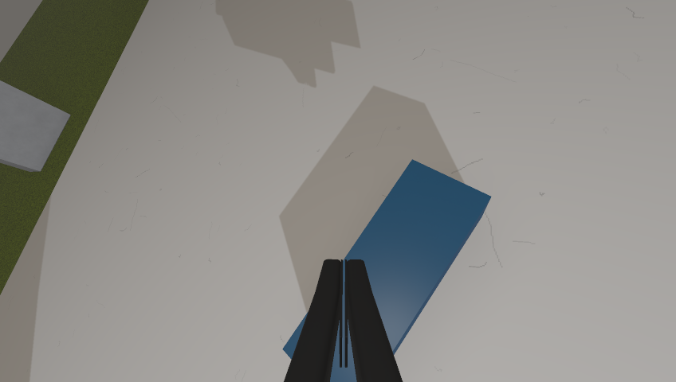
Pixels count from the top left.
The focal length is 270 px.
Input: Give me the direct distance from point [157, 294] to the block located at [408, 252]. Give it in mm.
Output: Around 251 mm.
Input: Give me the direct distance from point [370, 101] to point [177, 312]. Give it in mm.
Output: Around 265 mm.
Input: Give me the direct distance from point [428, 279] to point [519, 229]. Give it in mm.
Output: Around 80 mm.
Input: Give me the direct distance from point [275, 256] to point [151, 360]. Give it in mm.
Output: Around 146 mm.
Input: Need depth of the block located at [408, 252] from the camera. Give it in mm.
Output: Around 152 mm.
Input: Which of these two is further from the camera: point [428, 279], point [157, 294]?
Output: Point [157, 294].
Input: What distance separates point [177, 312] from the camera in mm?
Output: Around 246 mm.
